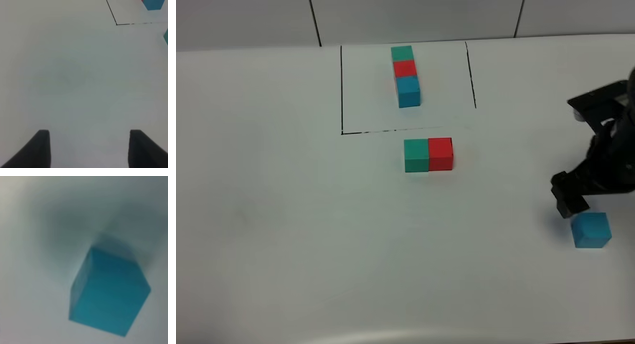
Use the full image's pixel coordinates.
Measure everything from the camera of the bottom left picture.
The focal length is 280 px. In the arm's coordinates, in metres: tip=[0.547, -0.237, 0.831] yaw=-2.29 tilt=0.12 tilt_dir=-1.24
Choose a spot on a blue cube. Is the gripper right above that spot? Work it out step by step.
Blue cube: pixel (110, 291)
Going straight down, the gripper lands at: (92, 264)
Offset right in the picture ≈ 0.010 m
Offset up in the picture ≈ -0.014 m
Picture right, in the arm's axes = (cos(yaw), sin(yaw)) = (cos(-2.29), sin(-2.29)) = (-0.659, -0.752)
Picture up, in the arm's axes = (-sin(yaw), cos(yaw)) = (0.752, -0.659)
Move = offset right * picture right + offset up * picture up = 0.010 * (-0.659, -0.752) + (-0.014) * (0.752, -0.659) = (-0.017, 0.002) m
New position = tip + move = (0.547, -0.237) + (-0.017, 0.002) = (0.530, -0.235) m
Distance to move = sqrt((-0.017)^2 + 0.002^2) = 0.017 m
Lined up (within 0.02 m)? 0.017 < 0.02, so yes
